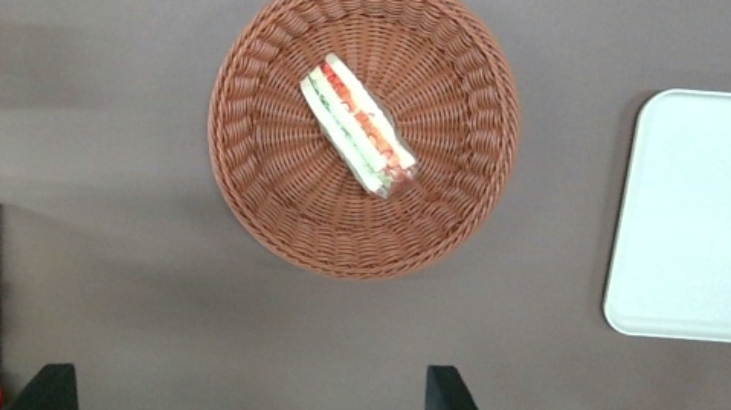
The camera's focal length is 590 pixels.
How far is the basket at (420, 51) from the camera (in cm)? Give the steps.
True span: about 29.0 cm
Edges: (209, 124), (518, 124)
Span in the image = 518 - 209 = 309 px
Depth = focal length * true span / span in the image = 590 * 29.0 / 309 = 55.4 cm
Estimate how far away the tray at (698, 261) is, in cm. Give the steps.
True span: about 26.9 cm
Edges: (693, 339), (710, 91)
Span in the image = sqrt((710 - 693)^2 + (339 - 91)^2) = 249 px
Depth = focal length * true span / span in the image = 590 * 26.9 / 249 = 63.7 cm
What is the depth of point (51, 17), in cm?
60.4
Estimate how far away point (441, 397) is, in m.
0.13
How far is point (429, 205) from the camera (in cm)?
60.9
